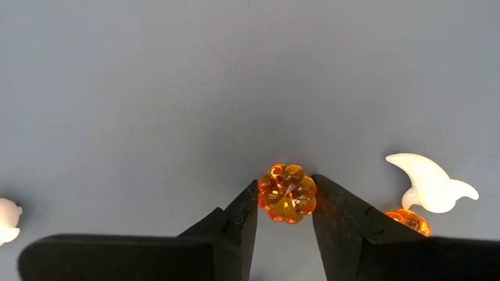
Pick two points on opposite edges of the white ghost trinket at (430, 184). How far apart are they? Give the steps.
Real span: about 2.1 cm
Endpoints: (427, 210), (434, 161)
Span in pixels = sqrt((434 - 427)^2 + (210 - 161)^2) = 49 px
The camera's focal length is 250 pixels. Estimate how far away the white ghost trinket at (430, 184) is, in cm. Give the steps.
Depth = focal length * real span / span in pixels = 250 * 2.1 / 49 = 10.7 cm
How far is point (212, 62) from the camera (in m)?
0.097
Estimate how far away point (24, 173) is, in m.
0.101
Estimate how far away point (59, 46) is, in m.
0.093
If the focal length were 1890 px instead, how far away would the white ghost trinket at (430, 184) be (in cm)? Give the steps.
Depth = focal length * real span / span in pixels = 1890 * 2.1 / 49 = 81.0 cm
